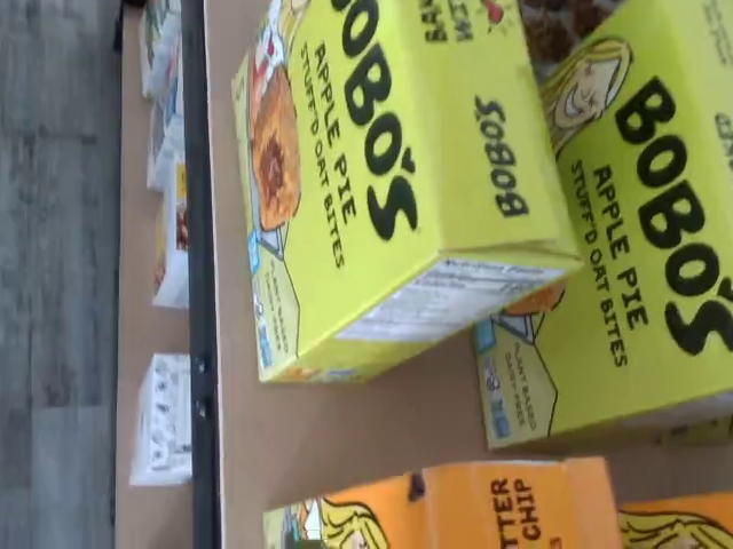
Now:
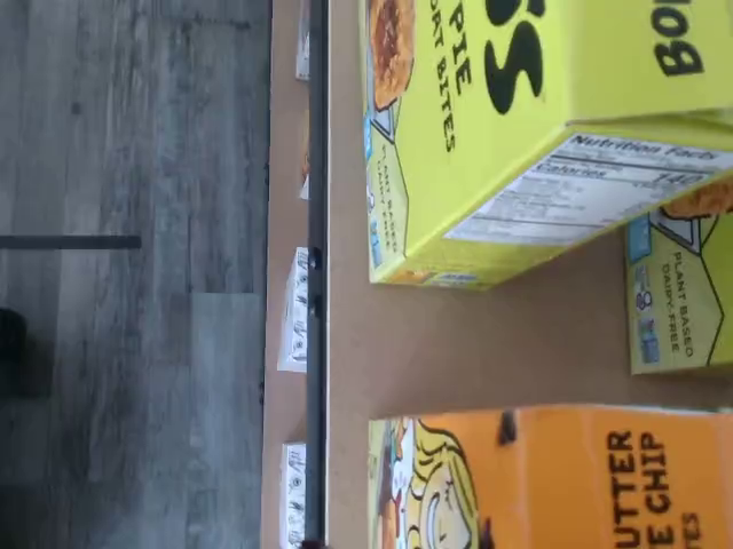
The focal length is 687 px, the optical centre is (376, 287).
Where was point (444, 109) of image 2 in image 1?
[332, 234]
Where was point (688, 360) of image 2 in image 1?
[533, 432]
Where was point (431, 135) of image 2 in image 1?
[320, 254]
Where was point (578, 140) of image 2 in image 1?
[447, 262]
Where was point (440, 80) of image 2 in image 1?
[327, 211]
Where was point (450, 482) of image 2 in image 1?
[364, 544]
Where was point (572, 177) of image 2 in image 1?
[440, 288]
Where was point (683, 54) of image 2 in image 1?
[514, 201]
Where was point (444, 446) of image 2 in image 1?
[355, 515]
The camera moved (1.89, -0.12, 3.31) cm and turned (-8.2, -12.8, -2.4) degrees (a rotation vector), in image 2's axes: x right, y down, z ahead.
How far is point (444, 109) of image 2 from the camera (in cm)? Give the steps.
Match in image 1: (332, 234)
Lens distortion: small
Corrected for the turn = (332, 234) rotated by (8.2, 12.8, 2.4) degrees = (492, 133)
Shift in x = 492 − 444 = 48 px
Pixels from centre = 492 − 376 = 116 px
Depth = (focal length × move right − pixels from centre × move ahead) / shift = (687 × 1.89 − 116 × 3.31) / 48 = (1298.43 − 383.96) / 48 = 914.47 / 48 = 19.1 cm
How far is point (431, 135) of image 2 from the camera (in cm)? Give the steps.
Match in image 1: (320, 254)
Lens distortion: small
Corrected for the turn = (320, 254) rotated by (8.2, 12.8, 2.4) degrees = (478, 154)
Shift in x = 478 − 431 = 47 px
Pixels from centre = 478 − 376 = 102 px
Depth = (focal length × move right − pixels from centre × move ahead) / shift = (687 × 1.89 − 102 × 3.31) / 47 = (1298.43 − 337.62) / 47 = 960.81 / 47 = 20.4 cm
